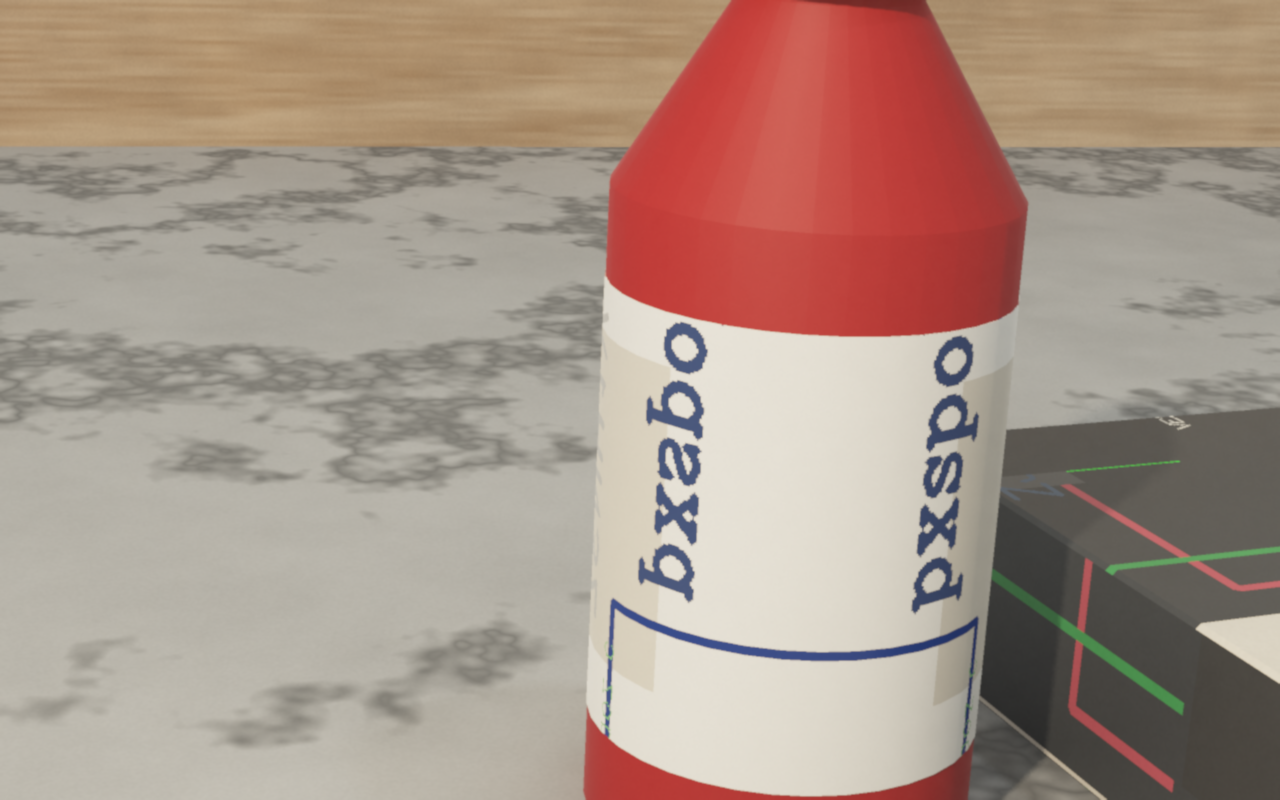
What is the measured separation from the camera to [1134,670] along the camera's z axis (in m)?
0.323

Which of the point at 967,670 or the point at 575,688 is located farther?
the point at 575,688

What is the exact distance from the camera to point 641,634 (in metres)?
0.304

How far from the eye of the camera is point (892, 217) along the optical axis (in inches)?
10.96

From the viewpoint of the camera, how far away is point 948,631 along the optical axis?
0.302 meters

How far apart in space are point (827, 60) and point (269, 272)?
1.230ft

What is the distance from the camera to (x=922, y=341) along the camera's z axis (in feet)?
0.931

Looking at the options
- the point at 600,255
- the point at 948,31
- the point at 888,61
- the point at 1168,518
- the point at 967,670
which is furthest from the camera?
the point at 948,31

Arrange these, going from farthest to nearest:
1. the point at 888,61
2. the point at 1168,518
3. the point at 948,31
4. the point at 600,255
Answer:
the point at 948,31 > the point at 600,255 > the point at 1168,518 > the point at 888,61

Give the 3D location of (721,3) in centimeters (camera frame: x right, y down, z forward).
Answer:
(3.2, -15.6, 84.8)

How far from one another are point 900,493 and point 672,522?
0.103ft

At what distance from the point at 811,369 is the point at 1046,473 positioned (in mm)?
101

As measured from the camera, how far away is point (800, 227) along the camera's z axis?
277mm

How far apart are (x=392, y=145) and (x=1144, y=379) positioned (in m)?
0.362

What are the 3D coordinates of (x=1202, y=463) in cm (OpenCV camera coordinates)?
(9.9, 1.1, 37.9)

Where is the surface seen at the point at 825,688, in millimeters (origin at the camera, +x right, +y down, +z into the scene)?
(26, 40, 296)

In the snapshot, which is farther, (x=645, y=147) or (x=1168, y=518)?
(x=1168, y=518)

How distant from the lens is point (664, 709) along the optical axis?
0.303 m

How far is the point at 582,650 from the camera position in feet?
1.252

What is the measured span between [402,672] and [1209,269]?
406mm

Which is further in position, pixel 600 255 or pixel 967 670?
pixel 600 255

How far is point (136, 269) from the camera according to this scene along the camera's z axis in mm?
629

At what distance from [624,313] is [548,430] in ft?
0.677
